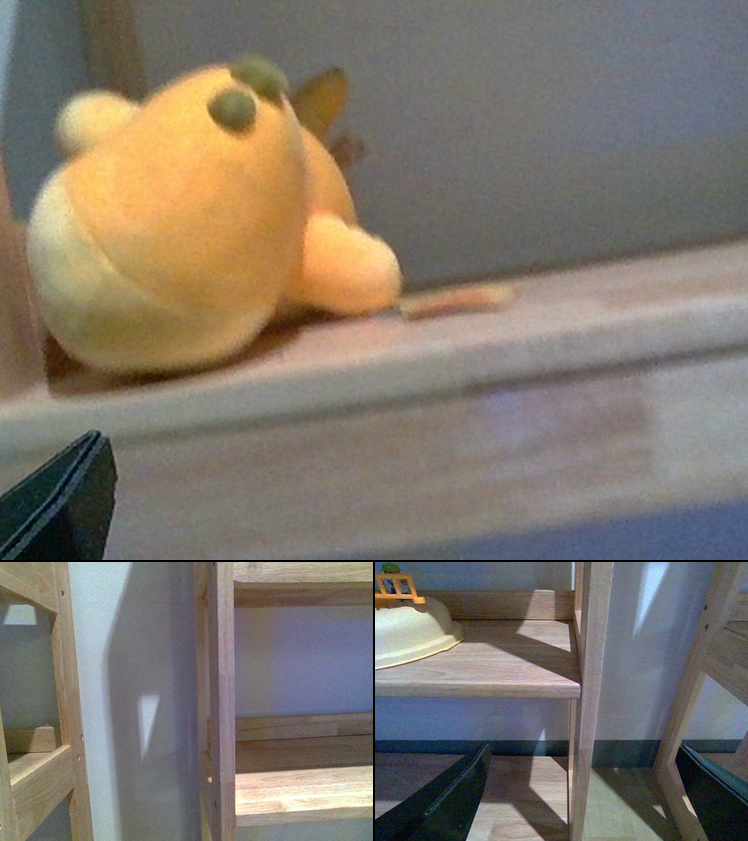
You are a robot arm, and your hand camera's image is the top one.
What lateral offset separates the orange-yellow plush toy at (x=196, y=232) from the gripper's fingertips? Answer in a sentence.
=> The lateral shift required before the jaws line up with the orange-yellow plush toy at (x=196, y=232) is 0.073 m left.
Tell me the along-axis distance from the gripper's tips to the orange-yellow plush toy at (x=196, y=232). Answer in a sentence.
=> The along-axis distance from the fingertips to the orange-yellow plush toy at (x=196, y=232) works out to 0.174 m.
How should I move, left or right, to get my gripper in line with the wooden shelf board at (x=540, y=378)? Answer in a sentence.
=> To line up with the wooden shelf board at (x=540, y=378), the gripper must shift right.
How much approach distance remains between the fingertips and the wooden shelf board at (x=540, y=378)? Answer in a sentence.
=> In the gripper's forward direction, the gap from the tips to the wooden shelf board at (x=540, y=378) measures 0.150 m.
